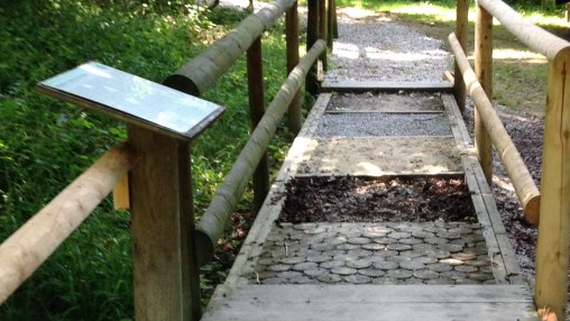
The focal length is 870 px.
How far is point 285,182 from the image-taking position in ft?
18.2

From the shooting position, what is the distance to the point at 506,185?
5988 mm

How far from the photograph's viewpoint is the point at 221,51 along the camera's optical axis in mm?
3661

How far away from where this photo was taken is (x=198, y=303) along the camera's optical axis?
340 centimetres

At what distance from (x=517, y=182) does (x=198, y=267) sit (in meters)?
1.29

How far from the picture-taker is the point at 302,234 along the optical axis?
186 inches

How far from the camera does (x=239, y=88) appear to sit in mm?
8375

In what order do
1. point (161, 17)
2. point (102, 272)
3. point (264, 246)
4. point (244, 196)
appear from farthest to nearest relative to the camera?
1. point (161, 17)
2. point (244, 196)
3. point (264, 246)
4. point (102, 272)

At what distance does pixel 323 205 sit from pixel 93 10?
14.3ft

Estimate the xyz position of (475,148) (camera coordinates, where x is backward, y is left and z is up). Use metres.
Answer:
(-6.07, -1.32, 0.08)

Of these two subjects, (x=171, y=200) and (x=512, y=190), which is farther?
(x=512, y=190)

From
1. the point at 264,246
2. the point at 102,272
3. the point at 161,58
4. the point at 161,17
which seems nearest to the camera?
the point at 102,272

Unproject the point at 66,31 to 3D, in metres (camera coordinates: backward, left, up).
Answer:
(-7.36, 1.85, 1.09)

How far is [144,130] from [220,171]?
10.3 feet

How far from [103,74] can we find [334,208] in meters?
2.83

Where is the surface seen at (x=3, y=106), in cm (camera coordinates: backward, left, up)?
(-514, 167, 32)

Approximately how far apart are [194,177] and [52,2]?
3336 mm

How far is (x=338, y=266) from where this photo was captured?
4.23 m

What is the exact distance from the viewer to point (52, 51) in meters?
6.84

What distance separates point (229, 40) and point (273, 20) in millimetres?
1361

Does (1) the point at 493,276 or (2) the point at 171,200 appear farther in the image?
(1) the point at 493,276

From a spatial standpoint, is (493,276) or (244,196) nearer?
(493,276)

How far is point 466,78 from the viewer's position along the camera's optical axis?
540 cm
